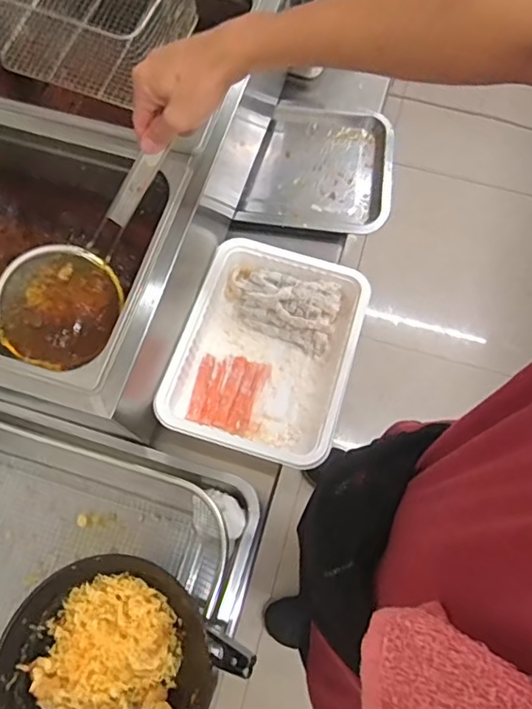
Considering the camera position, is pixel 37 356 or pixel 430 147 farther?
pixel 430 147

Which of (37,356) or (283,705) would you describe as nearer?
(37,356)

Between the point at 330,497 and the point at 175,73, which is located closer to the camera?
the point at 175,73

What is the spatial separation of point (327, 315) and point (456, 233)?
1165 mm

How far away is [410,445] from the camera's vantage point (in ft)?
1.647

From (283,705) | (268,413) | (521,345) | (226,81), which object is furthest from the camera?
(521,345)

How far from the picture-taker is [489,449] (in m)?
0.356

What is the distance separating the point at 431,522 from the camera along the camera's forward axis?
39.4cm

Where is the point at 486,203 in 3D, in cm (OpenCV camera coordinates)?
(67.3, -45.9, 167.0)

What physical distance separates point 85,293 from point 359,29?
38.9cm

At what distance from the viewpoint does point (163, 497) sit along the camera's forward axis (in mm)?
641

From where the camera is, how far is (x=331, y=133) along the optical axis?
31.09 inches

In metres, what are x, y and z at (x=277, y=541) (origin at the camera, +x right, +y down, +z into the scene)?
(0.030, 0.489, 1.432)

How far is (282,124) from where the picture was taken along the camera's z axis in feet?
2.659

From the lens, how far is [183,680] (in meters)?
0.480

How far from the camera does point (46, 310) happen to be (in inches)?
23.93

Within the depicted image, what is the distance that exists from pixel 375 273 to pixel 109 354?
1.299 meters

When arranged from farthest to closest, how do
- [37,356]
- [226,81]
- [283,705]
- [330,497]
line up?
[283,705], [37,356], [330,497], [226,81]

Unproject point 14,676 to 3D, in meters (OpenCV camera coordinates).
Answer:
(-0.213, 0.273, 0.465)

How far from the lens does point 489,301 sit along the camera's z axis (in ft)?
5.348

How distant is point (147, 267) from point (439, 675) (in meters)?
0.432

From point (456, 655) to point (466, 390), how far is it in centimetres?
139.2

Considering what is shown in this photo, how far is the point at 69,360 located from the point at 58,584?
0.730ft
